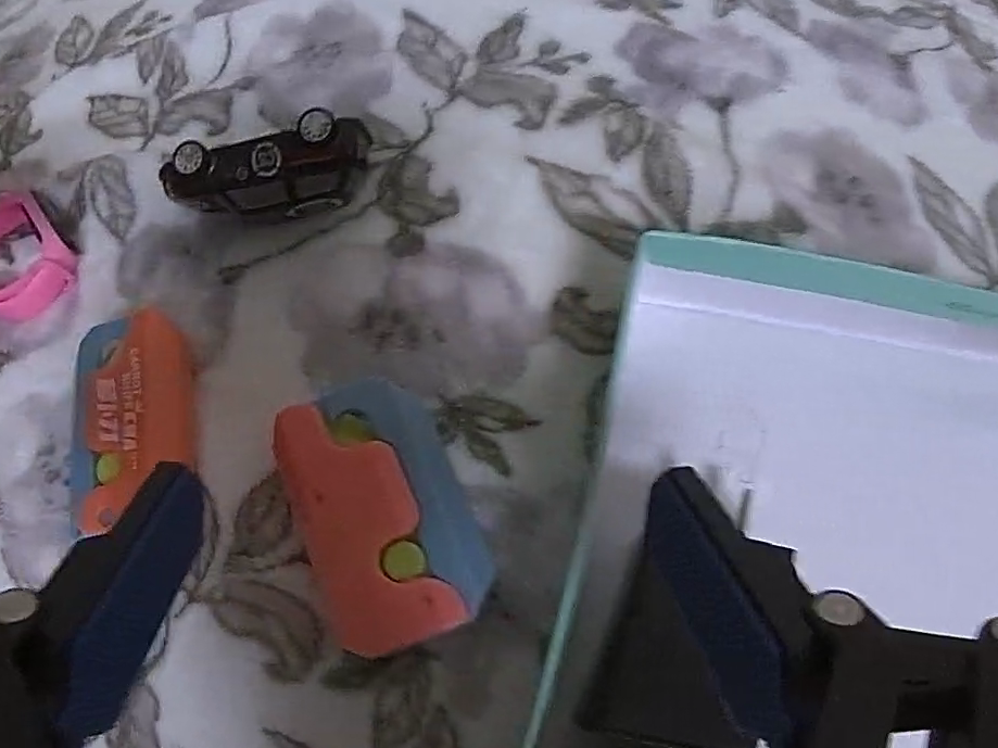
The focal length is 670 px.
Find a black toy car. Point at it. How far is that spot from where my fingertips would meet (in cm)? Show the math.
Where the fingertips would meet: pixel (424, 470), depth ≈ 12.9 cm
Black toy car: pixel (295, 172), depth ≈ 20.9 cm
Ahead = object depth - fingertip depth = 20.9 - 12.9 = 8.0 cm
Right of the fingertips ≈ -4.0 cm
Down from the fingertips ≈ -7.3 cm
Distance = √(ahead² + right² + down²) = √(8.0² + (-4.0)² + (-7.3)²) = 11.5 cm
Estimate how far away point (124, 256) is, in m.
0.235
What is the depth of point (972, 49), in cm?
22.7
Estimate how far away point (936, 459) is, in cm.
15.1
